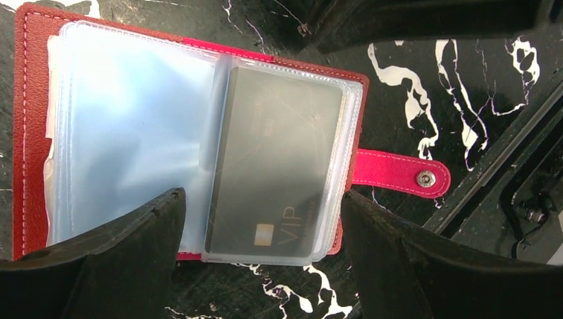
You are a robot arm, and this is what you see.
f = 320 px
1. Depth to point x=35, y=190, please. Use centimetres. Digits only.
12.2
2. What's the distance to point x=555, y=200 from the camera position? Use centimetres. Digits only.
29.2
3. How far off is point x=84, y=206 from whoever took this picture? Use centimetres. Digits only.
12.4
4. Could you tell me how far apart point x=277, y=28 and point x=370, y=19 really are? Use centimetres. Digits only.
5.2
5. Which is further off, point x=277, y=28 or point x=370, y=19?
point x=277, y=28
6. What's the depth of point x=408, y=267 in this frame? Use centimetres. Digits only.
8.1
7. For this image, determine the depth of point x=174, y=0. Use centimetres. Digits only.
13.4
